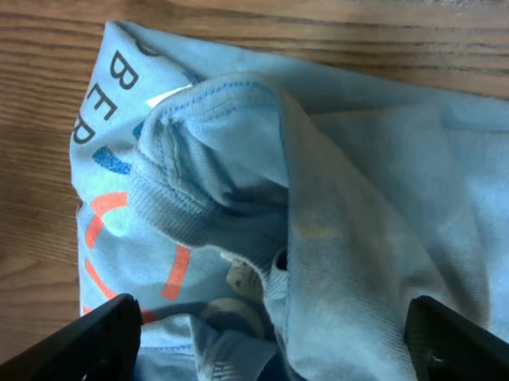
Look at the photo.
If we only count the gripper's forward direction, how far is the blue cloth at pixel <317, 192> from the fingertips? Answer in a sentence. Along where the gripper points, the separation between its tips and the blue cloth at pixel <317, 192> is 0.011 m.
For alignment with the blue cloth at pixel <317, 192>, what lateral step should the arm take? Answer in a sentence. Compared with the fingertips, the blue cloth at pixel <317, 192> sits off to the side by 0.012 m right.
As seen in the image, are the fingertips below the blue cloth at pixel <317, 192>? Yes.
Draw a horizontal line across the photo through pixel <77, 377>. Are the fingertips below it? No.
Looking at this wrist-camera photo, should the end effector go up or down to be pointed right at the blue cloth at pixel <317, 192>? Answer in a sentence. To face the blue cloth at pixel <317, 192> head-on, the arm should shift in its camera frame up.
